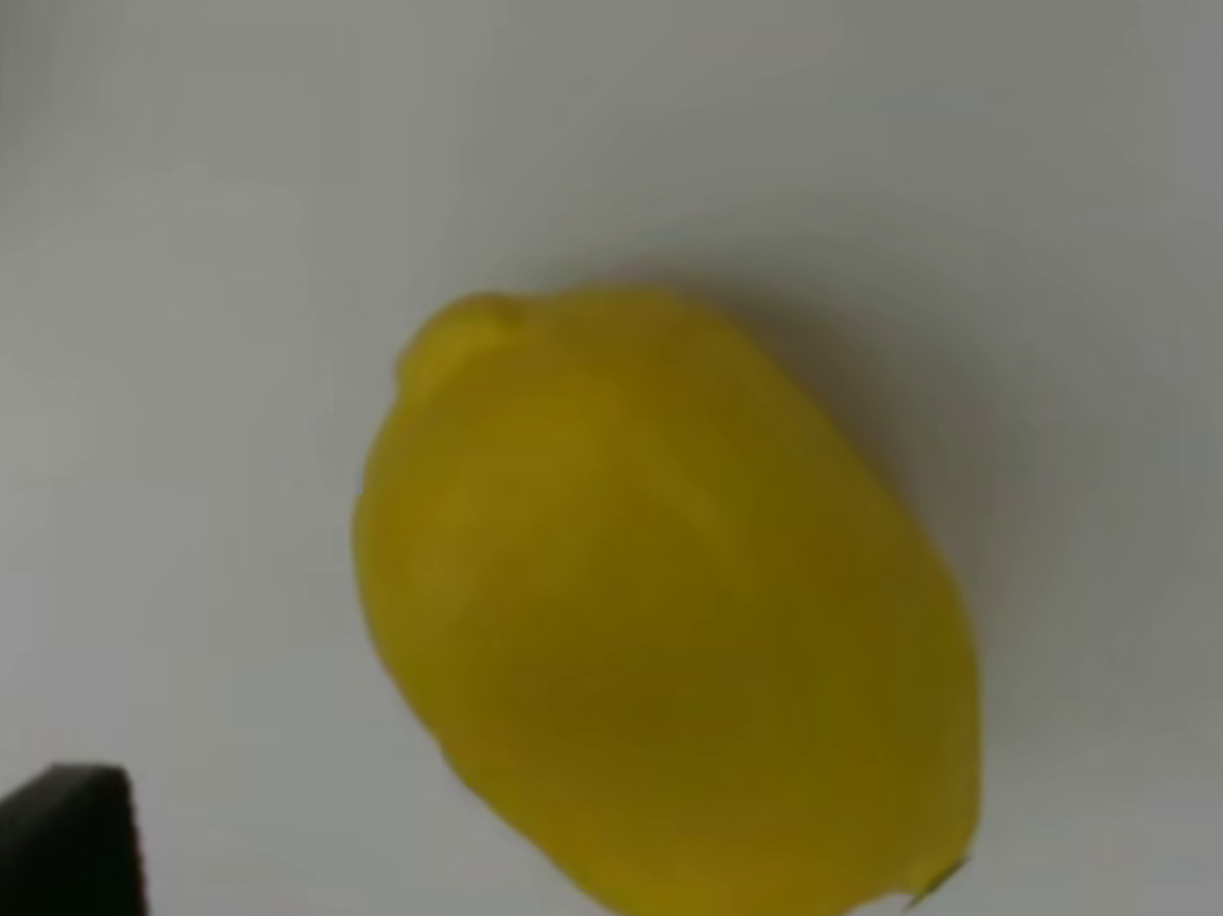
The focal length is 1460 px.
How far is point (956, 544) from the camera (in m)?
0.212
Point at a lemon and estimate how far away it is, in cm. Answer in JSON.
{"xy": [663, 615], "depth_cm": 16.5}
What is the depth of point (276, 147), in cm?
20.7
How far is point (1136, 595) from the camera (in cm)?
21.1
